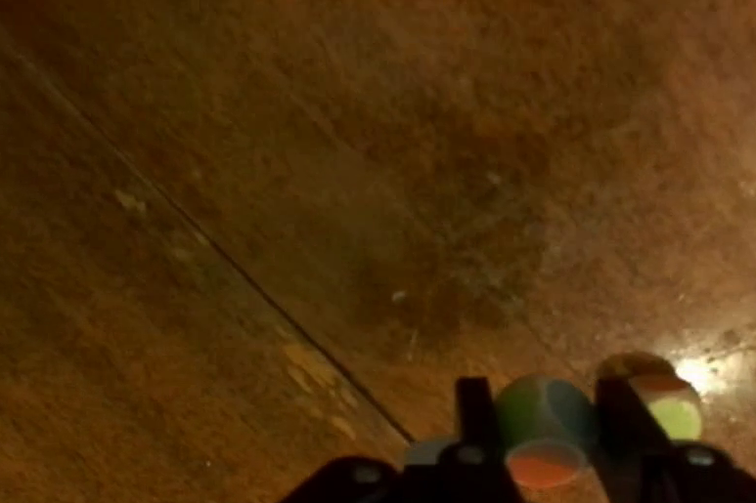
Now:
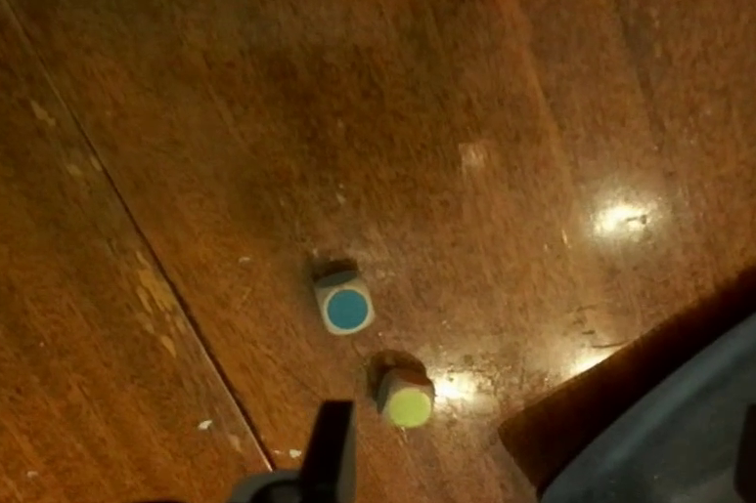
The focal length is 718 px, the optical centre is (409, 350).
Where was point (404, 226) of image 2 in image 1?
[587, 185]
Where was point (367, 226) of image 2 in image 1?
[538, 202]
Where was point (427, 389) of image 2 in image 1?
[686, 393]
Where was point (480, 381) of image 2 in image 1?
out of view
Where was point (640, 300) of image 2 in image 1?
out of view
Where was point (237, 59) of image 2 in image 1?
[316, 53]
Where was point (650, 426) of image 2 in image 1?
out of view
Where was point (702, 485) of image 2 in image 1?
out of view
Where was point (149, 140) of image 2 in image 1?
[248, 190]
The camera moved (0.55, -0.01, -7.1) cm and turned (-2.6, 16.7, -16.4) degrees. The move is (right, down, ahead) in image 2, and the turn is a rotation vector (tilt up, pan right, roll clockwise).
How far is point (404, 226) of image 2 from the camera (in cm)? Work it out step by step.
Match in image 1: (587, 185)
Lens distortion: small
With the camera's turn undone = (587, 185) rotated by (2.6, -16.7, 16.4) degrees = (420, 184)
Disparity in y = 184 - 226 = -42 px
Pixels from centre = 184 - 350 = -166 px
Depth = (focal length × move down - pixels from centre × move ahead) / disparity = (718 × (-0.01) - (-166) × (-7.1)) / (-42) = (-7.18 - 1178.6) / (-42) = -1185.78 / (-42) = 28.2 cm
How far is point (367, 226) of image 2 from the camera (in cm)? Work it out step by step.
Match in image 1: (538, 202)
Lens distortion: small
With the camera's turn undone = (538, 202) rotated by (2.6, -16.7, 16.4) degrees = (371, 183)
Disparity in y = 183 - 226 = -43 px
Pixels from centre = 183 - 350 = -167 px
Depth = (focal length × move down - pixels from centre × move ahead) / disparity = (718 × (-0.01) - (-167) × (-7.1)) / (-43) = (-7.18 - 1185.7) / (-43) = -1192.88 / (-43) = 27.7 cm
